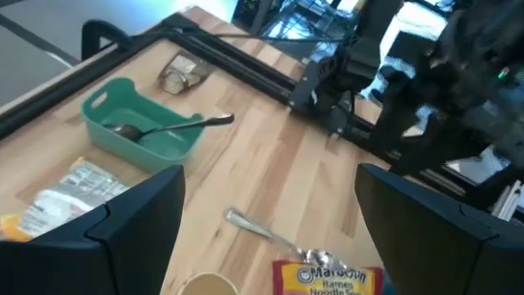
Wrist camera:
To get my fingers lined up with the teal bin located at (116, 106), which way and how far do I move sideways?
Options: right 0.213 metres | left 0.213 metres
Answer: left 0.213 metres
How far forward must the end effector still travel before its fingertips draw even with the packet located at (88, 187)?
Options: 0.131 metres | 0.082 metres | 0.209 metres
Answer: 0.209 metres
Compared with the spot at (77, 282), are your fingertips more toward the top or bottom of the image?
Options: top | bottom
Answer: top
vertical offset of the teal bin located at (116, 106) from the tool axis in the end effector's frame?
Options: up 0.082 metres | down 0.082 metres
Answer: down 0.082 metres
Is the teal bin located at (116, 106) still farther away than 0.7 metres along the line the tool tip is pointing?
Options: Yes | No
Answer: No
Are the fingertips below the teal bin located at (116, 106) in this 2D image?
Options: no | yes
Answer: yes
